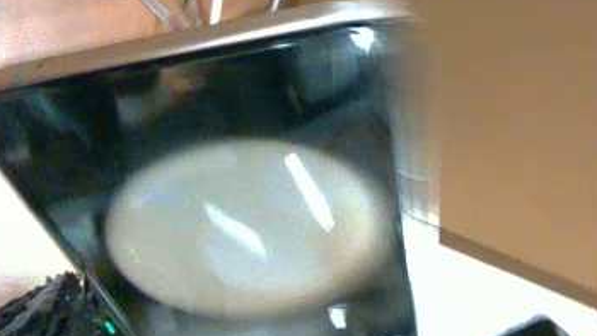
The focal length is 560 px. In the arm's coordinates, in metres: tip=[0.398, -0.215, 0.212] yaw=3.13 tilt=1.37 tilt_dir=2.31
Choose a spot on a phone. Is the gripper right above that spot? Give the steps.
Phone: pixel (195, 147)
Going straight down, the gripper lands at: (68, 220)
Error right in the image ≈ 0.019 m
Error up in the image ≈ 0.005 m
Image right, in the arm's axes = (cos(yaw), sin(yaw)) = (cos(3.13), sin(3.13)) = (-1.000, 0.012)
Image up, in the arm's axes = (-sin(yaw), cos(yaw)) = (-0.012, -1.000)
Move = error right × image right + error up × image up = 0.019 × (-1.000, 0.012) + 0.005 × (-0.012, -1.000) = (-0.019, -0.005) m
Target = tip + move = (0.398, -0.215) + (-0.019, -0.005) = (0.379, -0.220) m
Length of the move = √((-0.019)² + (-0.005)²) = 0.01965 m
Lined up (within 0.02 m)? 0.01965 < 0.02, so yes
